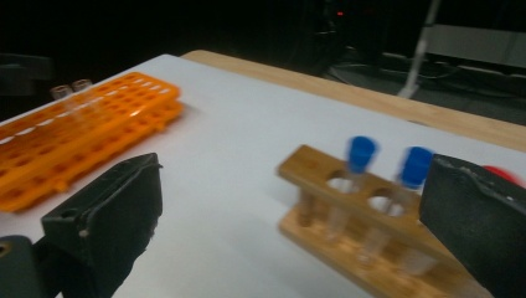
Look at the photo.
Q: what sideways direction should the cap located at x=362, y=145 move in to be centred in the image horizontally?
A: left
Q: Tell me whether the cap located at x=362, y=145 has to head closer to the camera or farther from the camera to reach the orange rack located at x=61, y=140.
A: farther
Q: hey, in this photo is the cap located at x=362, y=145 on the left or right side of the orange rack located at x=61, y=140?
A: right
